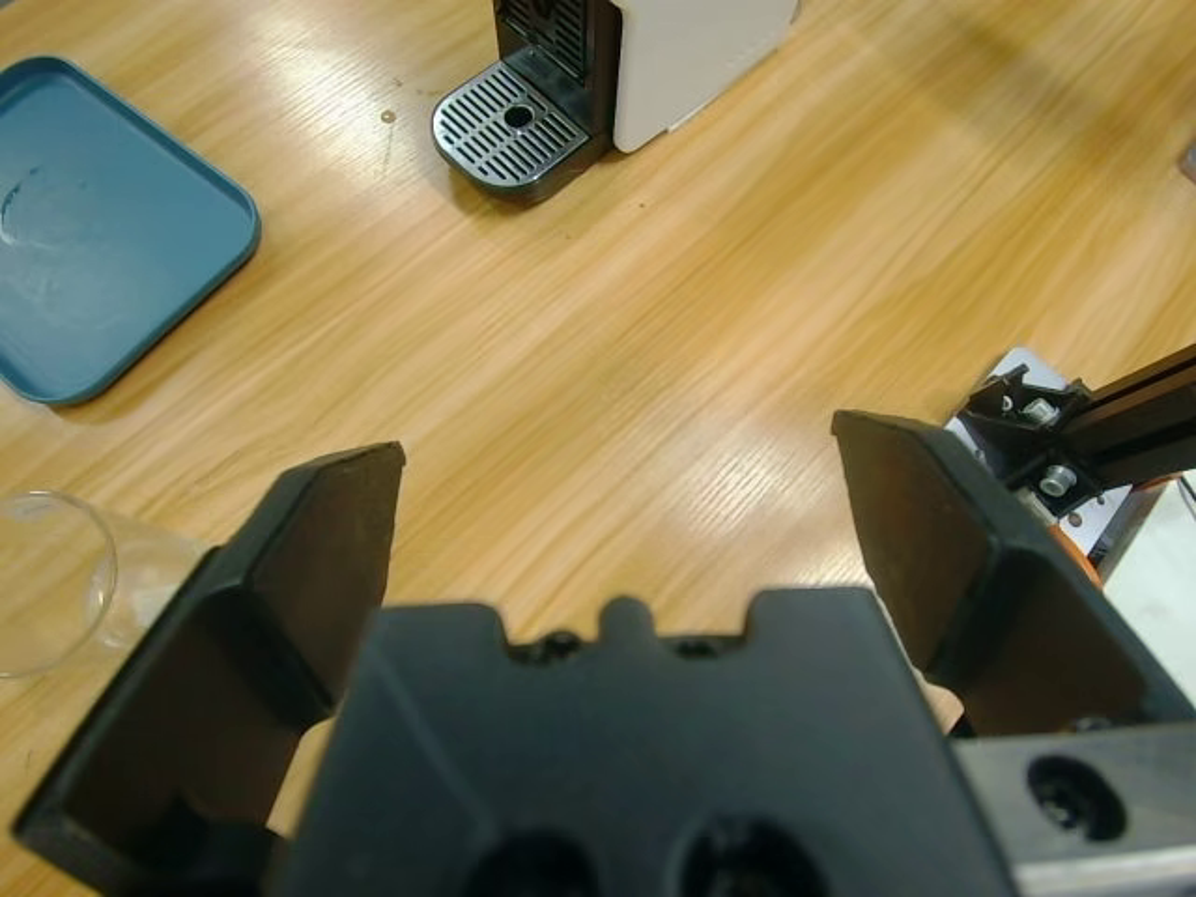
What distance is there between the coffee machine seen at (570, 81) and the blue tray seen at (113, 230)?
11.6 inches.
